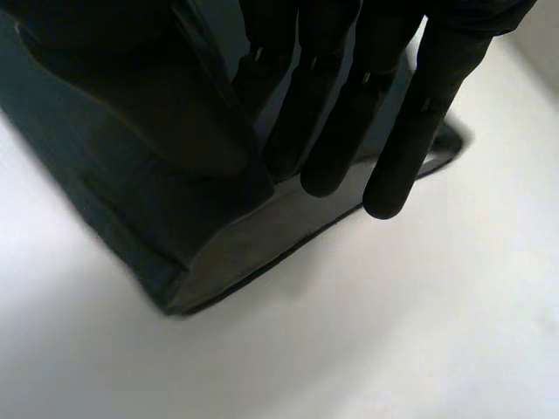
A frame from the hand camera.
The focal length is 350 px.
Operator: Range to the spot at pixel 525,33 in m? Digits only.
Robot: 0.546
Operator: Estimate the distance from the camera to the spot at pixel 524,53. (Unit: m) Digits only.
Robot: 0.554
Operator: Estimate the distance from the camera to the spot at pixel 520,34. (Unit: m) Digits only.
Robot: 0.551
